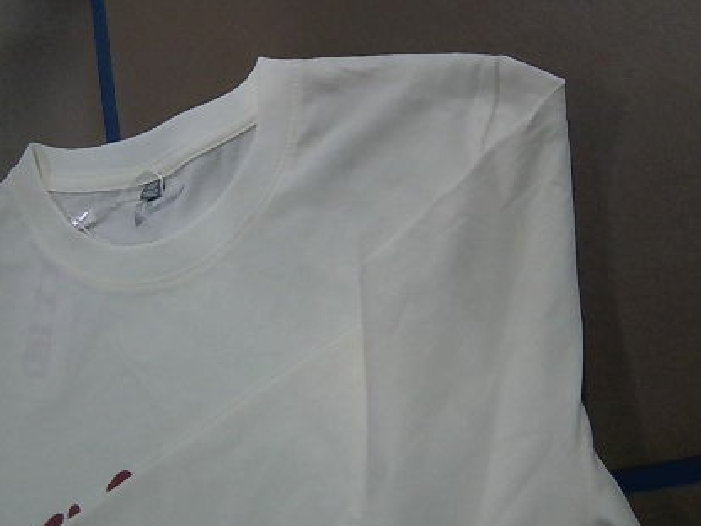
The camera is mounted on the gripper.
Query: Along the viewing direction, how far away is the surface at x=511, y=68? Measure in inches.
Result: roughly 13.7 inches
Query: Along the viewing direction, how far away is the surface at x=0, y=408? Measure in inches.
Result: roughly 18.3 inches
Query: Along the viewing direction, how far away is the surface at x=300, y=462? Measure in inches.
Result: roughly 14.8 inches
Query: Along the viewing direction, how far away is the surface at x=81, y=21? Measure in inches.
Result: roughly 18.9 inches
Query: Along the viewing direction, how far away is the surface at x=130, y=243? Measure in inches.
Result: roughly 17.3 inches
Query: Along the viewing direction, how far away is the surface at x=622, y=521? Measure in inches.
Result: roughly 11.8 inches
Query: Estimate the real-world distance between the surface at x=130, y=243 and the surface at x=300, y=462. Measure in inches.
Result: roughly 6.3 inches
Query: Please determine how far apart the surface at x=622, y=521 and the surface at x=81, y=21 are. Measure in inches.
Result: roughly 16.1 inches
